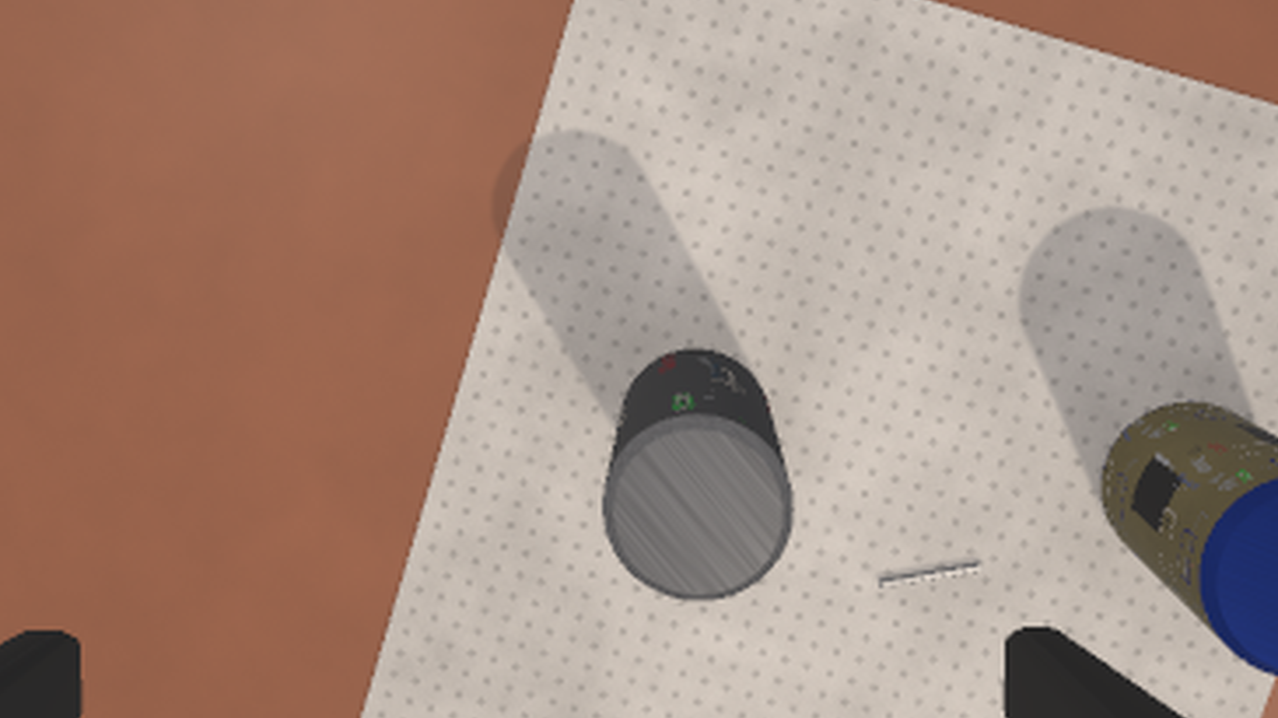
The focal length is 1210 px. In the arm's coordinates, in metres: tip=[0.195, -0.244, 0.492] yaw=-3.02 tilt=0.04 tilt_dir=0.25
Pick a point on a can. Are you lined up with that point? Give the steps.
Can: at (698, 478)
Spot straight below the gripper: (656, 226)
Gap right in the picture ≈ 0.017 m
Gap up in the picture ≈ -0.074 m
Picture right, in the arm's axes = (cos(yaw), sin(yaw)) = (cos(-3.02), sin(-3.02)) = (-0.993, -0.121)
Picture up, in the arm's axes = (-sin(yaw), cos(yaw)) = (0.121, -0.993)
Move = gap right * picture right + gap up * picture up = 0.017 * (-0.993, -0.121) + (-0.074) * (0.121, -0.993) = (-0.026, 0.071) m
New position = tip + move = (0.195, -0.244) + (-0.026, 0.071) = (0.169, -0.173) m
Distance to move = sqrt((-0.026)^2 + 0.071^2) = 0.076 m
Lined up (within 0.02 m)? 0.076 >= 0.02, so no
